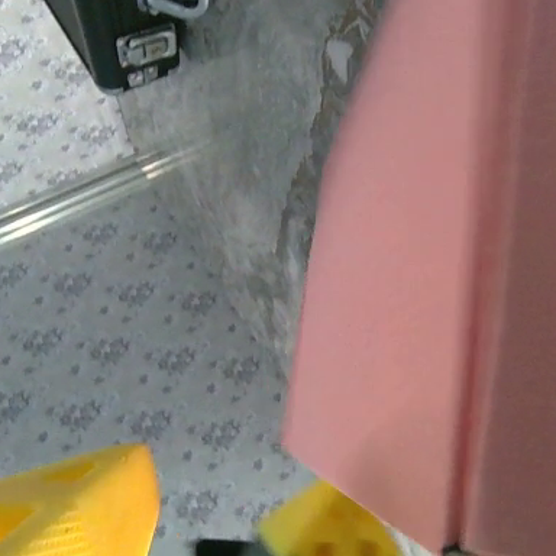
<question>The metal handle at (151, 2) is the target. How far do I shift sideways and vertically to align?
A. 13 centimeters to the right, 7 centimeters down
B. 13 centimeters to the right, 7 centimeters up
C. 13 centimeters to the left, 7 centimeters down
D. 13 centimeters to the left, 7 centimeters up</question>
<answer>D. 13 centimeters to the left, 7 centimeters up</answer>
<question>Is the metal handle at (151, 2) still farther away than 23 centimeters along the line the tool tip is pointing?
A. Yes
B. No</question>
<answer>A. Yes</answer>
